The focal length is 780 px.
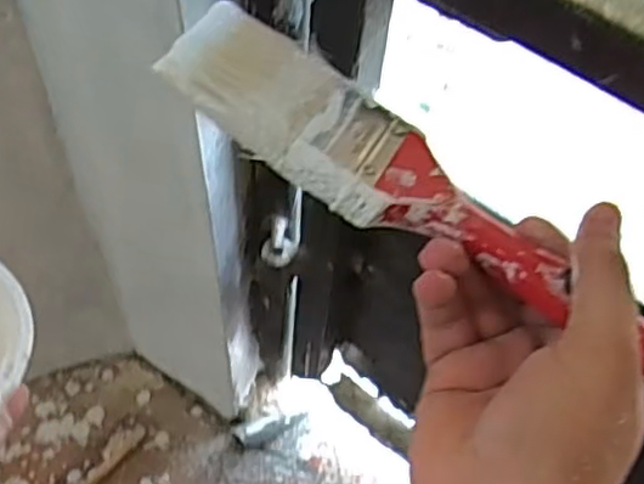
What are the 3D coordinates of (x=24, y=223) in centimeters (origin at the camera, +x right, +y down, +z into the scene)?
(-23.0, -1.5, 60.4)

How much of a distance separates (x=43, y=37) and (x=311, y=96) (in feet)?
0.781

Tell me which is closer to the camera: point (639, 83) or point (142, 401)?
point (639, 83)

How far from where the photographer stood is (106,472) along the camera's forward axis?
76.4 cm

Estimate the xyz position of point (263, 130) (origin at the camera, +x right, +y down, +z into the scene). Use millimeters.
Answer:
(-21, -39, 275)

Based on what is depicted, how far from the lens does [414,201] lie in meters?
0.281

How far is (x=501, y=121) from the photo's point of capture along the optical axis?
1256 mm

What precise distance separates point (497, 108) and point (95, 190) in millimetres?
831

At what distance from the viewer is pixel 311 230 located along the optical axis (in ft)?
1.835

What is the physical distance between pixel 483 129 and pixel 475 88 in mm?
67

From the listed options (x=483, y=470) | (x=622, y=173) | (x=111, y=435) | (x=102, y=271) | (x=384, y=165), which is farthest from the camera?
(x=622, y=173)

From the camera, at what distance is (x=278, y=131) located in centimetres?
27.5

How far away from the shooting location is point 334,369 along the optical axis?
0.779 m

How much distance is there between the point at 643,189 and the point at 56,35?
0.957 meters

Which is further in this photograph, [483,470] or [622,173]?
[622,173]

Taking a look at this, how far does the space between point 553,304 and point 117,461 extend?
23.55 inches

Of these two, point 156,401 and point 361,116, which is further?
point 156,401

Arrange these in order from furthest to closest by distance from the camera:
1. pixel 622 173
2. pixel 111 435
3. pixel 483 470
pixel 622 173 → pixel 111 435 → pixel 483 470

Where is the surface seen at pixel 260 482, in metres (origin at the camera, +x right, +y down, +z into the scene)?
(-0.062, 0.242, 0.785)

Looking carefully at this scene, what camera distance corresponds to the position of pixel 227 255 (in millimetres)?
556

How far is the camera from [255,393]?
817mm

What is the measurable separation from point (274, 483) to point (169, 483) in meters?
0.104

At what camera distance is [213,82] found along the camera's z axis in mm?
279
